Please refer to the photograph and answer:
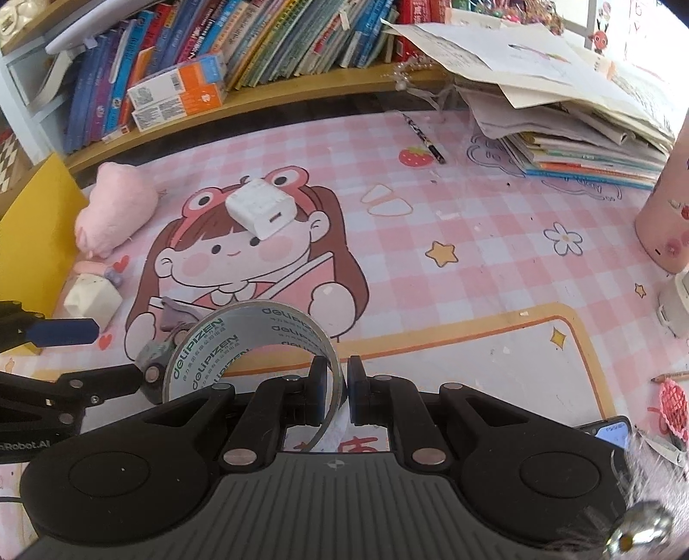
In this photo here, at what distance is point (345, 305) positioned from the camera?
0.740 feet

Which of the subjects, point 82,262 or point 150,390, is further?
point 82,262

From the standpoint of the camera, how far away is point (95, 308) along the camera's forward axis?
0.223 metres

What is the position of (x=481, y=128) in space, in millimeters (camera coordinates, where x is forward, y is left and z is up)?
(278, -151, 163)

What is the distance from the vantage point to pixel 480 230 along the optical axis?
251 mm

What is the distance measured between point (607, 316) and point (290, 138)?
15.57 inches

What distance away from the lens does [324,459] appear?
0.054 metres

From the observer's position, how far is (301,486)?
0.047 meters

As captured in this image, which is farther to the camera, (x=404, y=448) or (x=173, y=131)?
(x=173, y=131)

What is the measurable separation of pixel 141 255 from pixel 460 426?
1.057 feet

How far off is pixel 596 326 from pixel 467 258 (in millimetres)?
123

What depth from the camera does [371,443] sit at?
16.9cm

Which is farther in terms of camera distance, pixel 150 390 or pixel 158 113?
pixel 158 113

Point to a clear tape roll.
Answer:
[254,340]

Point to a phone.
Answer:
(614,433)

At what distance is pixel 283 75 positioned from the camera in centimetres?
41.1

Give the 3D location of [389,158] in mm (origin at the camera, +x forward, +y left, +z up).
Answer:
(324, -59, 139)

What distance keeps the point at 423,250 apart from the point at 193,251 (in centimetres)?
20.3

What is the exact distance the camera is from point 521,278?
220 millimetres
